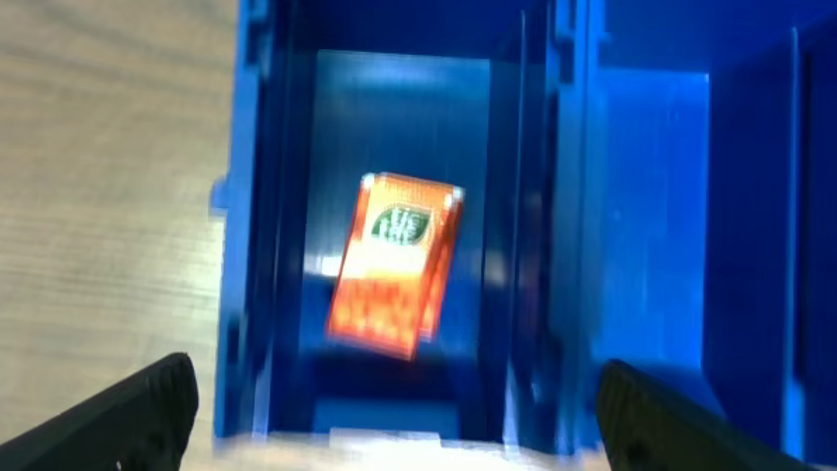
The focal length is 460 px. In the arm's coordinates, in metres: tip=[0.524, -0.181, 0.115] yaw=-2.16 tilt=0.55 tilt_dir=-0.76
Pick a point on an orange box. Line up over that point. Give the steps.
Orange box: at (398, 253)
Where the gripper would land: (380, 336)
Gap right in the picture ≈ 0.006 m
Gap up in the picture ≈ 0.028 m
Picture right, in the arm's axes = (cos(yaw), sin(yaw)) = (cos(-2.16), sin(-2.16)) = (-0.556, -0.831)
Picture up, in the arm's axes = (-sin(yaw), cos(yaw)) = (0.831, -0.556)
Move = gap right × picture right + gap up × picture up = 0.006 × (-0.556, -0.831) + 0.028 × (0.831, -0.556) = (0.020, -0.021) m
Target = tip + move = (0.524, -0.181) + (0.020, -0.021) = (0.544, -0.202) m
Length of the move = √(0.020² + (-0.021)²) = 0.029 m
Lined up before moving (within 0.02 m)? 0.029 ≥ 0.02, so no
